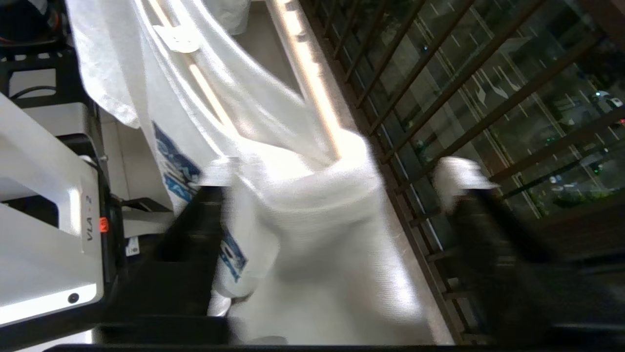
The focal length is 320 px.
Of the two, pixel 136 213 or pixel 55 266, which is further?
pixel 136 213

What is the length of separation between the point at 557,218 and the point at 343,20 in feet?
3.58

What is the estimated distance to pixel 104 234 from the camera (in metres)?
0.46

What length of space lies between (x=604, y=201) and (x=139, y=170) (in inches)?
57.51

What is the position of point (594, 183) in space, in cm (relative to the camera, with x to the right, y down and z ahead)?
(52.4, 1.4, 59.0)

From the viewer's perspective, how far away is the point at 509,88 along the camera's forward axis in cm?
71.3

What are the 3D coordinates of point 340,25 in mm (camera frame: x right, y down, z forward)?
(109, -653, 1376)

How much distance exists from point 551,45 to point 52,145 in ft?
2.72

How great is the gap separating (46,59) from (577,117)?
3.167ft

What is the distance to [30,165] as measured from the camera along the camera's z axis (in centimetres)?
34.4

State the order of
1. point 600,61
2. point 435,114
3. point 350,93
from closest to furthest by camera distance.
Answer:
point 600,61 → point 435,114 → point 350,93

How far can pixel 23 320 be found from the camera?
0.37 m

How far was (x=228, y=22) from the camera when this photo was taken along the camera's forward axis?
116.8cm

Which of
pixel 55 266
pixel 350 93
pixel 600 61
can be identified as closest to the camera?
pixel 55 266

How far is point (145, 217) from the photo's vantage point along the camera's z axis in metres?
1.20

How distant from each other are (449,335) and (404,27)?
974 mm

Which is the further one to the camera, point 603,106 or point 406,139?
point 406,139

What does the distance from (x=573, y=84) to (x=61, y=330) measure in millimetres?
885

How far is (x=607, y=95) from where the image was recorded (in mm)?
536

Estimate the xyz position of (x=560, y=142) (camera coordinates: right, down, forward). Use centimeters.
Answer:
(49.0, -6.6, 62.9)

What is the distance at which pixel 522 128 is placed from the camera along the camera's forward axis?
2.308 feet

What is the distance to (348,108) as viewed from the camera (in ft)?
4.55

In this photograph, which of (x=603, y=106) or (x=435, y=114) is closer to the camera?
(x=603, y=106)
